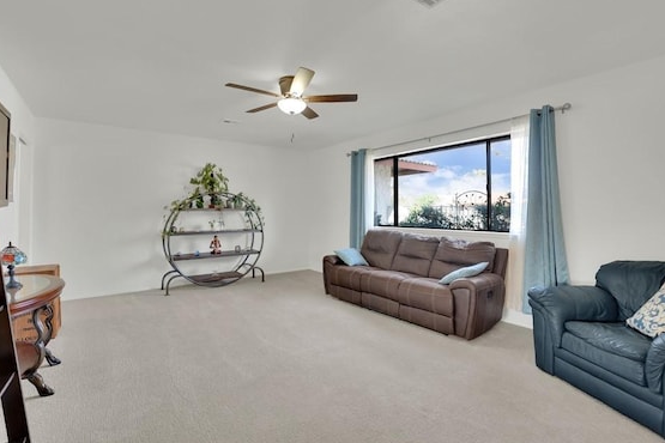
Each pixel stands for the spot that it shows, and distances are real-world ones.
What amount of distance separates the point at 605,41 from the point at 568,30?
0.41 meters

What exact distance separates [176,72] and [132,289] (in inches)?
140

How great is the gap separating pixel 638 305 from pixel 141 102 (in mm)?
4985

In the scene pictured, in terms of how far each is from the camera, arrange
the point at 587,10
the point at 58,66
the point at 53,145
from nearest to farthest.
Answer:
the point at 587,10 → the point at 58,66 → the point at 53,145

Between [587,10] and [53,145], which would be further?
[53,145]

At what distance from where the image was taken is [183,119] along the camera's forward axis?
14.7 ft

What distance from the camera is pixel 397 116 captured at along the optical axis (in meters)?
4.42

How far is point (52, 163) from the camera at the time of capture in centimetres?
449

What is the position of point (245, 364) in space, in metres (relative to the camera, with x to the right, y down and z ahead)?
(-0.70, 1.14, 2.74)

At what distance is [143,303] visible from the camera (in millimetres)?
4463

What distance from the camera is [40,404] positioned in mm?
2184

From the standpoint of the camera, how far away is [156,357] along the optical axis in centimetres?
287

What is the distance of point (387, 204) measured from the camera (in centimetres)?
541

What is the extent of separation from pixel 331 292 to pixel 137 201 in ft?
10.6

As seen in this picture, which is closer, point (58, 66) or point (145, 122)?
point (58, 66)

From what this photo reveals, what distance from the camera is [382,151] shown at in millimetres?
5209

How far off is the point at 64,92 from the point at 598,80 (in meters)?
5.23

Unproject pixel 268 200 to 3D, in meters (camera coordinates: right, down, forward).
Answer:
(-1.22, -0.41, 6.47)

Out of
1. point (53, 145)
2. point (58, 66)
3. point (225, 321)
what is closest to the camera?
point (58, 66)

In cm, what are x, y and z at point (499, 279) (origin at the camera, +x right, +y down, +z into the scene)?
(173, 60, 352)

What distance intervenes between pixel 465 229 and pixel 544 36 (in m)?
2.44

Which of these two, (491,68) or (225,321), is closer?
(491,68)

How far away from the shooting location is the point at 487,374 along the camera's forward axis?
102 inches
